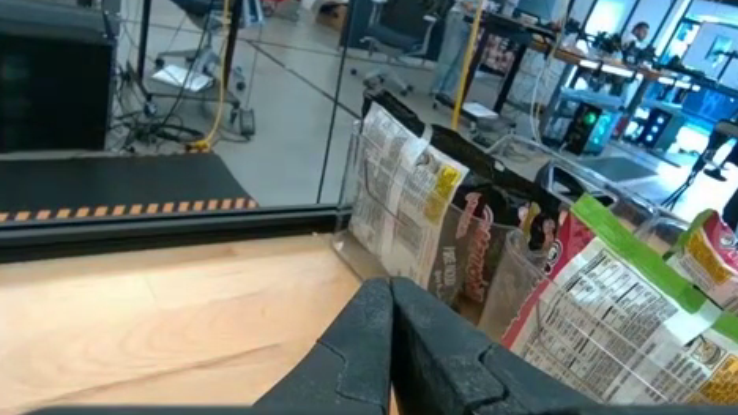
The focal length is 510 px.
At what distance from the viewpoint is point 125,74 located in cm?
292.8

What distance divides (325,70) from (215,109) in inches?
86.54

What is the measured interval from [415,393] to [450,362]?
13mm

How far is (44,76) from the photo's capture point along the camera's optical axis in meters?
2.031

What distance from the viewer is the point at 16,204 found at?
1771mm

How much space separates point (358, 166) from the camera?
401 mm

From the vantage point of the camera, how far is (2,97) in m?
1.961

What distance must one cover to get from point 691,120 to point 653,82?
1.641ft

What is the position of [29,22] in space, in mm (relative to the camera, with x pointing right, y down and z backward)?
(-1417, -770, -2037)

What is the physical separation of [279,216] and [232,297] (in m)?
0.105

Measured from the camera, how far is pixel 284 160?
294.4 centimetres

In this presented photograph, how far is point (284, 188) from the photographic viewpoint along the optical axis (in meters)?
2.609

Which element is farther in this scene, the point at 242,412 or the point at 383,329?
the point at 383,329

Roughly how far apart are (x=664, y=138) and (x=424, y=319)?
5.869 meters

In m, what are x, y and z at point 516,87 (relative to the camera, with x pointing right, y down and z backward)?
(1.445, -1.184, -5.158)

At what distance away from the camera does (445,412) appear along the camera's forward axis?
0.212ft

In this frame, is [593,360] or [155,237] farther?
[155,237]

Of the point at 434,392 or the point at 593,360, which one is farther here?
the point at 593,360

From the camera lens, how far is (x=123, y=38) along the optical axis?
3.094 metres

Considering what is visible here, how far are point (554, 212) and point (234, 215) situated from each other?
0.243 meters

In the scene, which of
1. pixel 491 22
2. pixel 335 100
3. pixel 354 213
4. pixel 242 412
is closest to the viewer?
pixel 242 412

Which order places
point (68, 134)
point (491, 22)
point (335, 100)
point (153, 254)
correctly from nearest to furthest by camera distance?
point (153, 254), point (68, 134), point (335, 100), point (491, 22)

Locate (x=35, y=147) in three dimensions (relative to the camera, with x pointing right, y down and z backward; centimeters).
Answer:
(-146.3, -26.3, -214.1)
